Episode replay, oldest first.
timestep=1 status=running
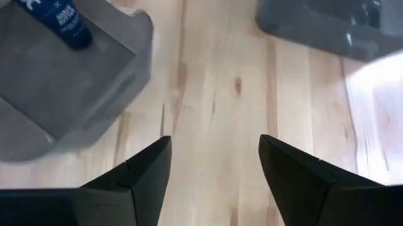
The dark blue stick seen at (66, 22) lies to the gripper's left.
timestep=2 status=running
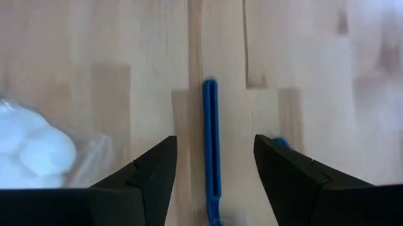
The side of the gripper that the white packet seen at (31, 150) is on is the left.
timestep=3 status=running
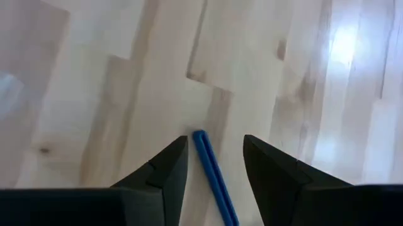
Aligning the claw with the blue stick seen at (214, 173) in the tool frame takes 0 centimeters to the left and 5 centimeters down.
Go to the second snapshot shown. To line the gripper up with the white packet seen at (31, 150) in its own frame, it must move 1 centimeter down.
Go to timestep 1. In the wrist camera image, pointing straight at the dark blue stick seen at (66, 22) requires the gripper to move up.
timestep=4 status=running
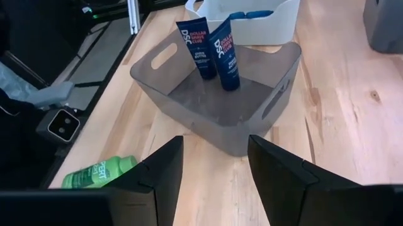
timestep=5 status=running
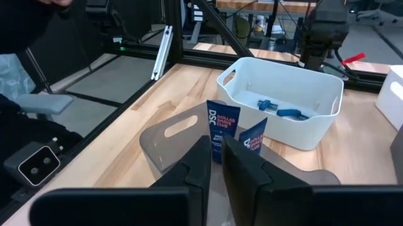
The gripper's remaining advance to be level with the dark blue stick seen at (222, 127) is 15 centimeters.
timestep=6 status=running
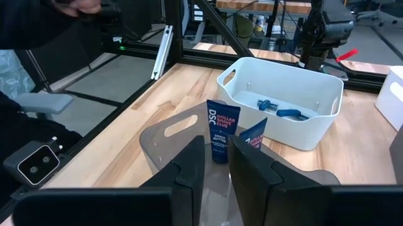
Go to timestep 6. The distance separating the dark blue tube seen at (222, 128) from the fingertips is 17 centimeters.
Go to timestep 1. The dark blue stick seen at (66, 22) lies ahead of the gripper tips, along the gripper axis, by 10 centimeters.
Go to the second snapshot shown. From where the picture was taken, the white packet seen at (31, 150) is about 12 centimeters away.
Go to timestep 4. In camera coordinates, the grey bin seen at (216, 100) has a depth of 32 centimeters.
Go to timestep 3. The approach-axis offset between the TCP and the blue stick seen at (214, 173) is 4 centimeters.
